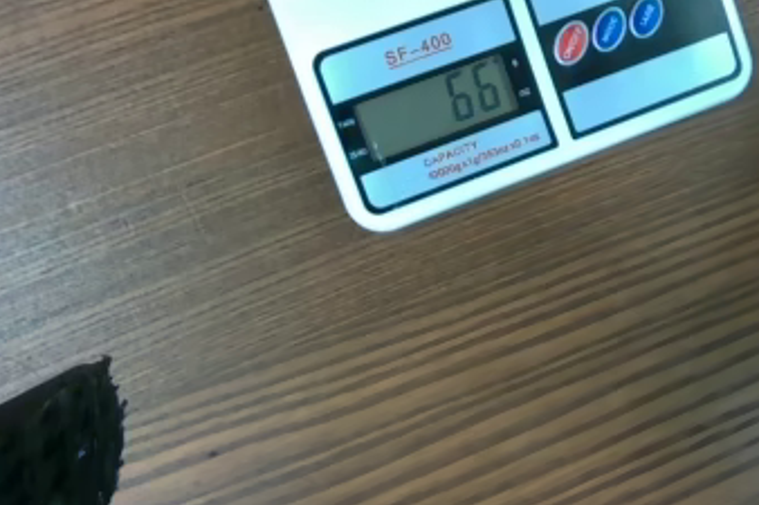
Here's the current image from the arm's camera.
[request] Hey, how would you shift the display at column 461, row 97 so it ends up where the white scale at column 510, row 34 is? Use the camera's left/right, up/down and forward/back. (Unit: metres) Round it. Count right and down and forward as positive.
[reply] [+0.02, -0.02, +0.00]
[request] If the fingers spread to 0.03 m, is the display narrow enough for them? Yes or no?
[reply] Yes
